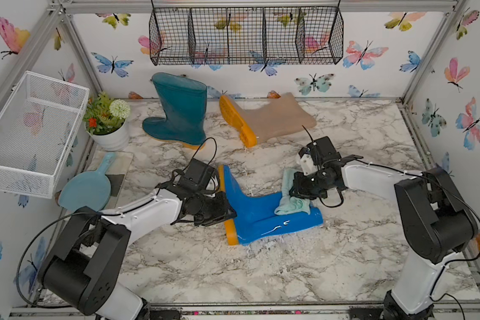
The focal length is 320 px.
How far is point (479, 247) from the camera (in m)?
0.904
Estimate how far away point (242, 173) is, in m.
1.032
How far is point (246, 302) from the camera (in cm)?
79.7
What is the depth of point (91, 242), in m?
0.499
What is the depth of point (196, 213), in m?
0.761
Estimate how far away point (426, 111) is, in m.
1.154
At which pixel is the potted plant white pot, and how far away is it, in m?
(116, 139), 1.020 m
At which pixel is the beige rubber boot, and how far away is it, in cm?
(285, 113), 118.1 cm
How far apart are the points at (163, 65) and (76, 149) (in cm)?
44.3
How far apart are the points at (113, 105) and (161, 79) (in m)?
0.183
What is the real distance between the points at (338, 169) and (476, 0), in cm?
68.5
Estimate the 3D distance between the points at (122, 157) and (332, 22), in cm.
80.0
